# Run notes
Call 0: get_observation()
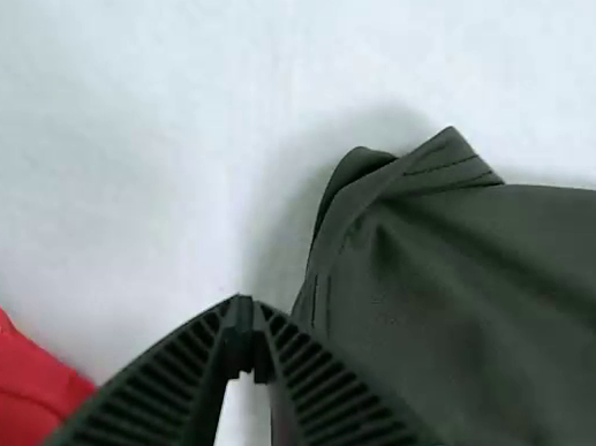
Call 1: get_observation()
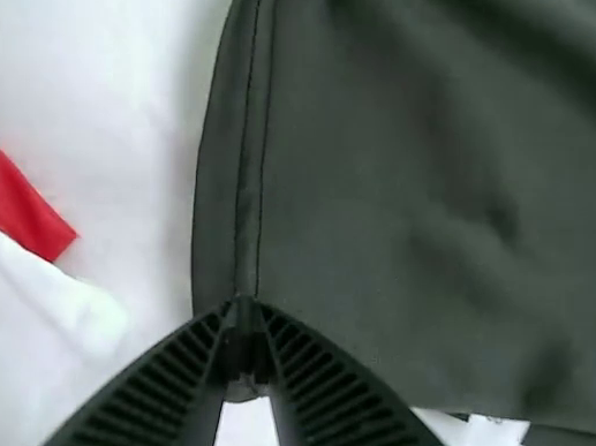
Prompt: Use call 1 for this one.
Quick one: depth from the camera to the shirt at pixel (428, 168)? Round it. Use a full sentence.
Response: The distance from the camera to the shirt at pixel (428, 168) is 16 cm.

